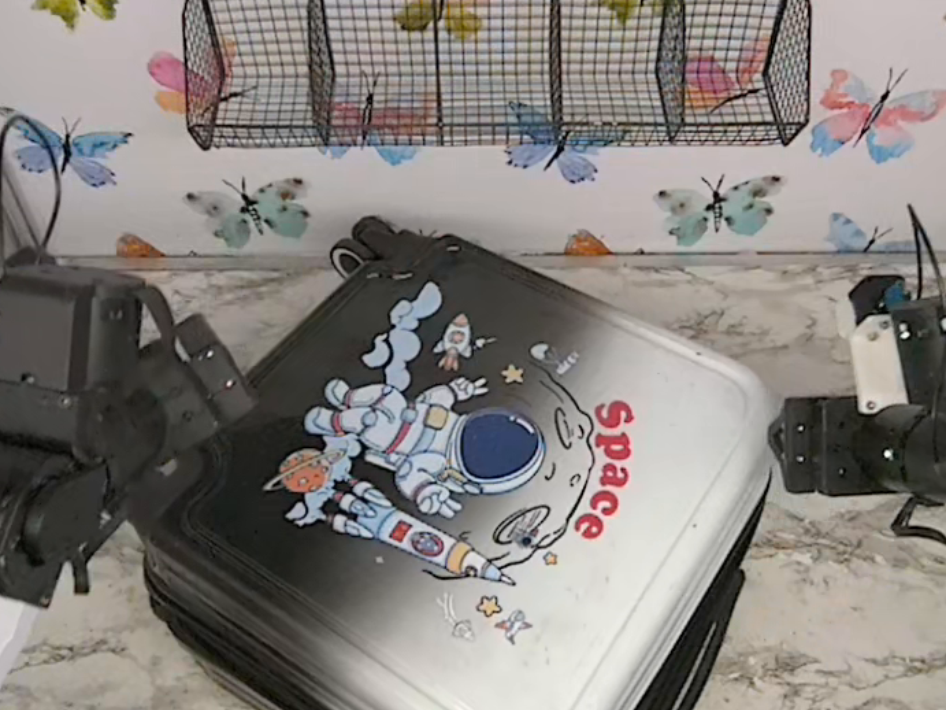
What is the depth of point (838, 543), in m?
0.994
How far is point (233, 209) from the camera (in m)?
1.212
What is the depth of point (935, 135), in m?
1.135
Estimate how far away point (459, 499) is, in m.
0.768
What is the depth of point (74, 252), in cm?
126.3
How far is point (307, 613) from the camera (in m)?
0.710
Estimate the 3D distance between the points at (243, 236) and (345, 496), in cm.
56.6
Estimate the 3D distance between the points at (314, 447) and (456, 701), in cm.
22.9
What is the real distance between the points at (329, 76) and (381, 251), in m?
0.199
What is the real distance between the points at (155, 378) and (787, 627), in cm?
62.7
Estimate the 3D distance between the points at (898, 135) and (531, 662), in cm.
77.0
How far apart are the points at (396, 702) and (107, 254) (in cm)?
78.5
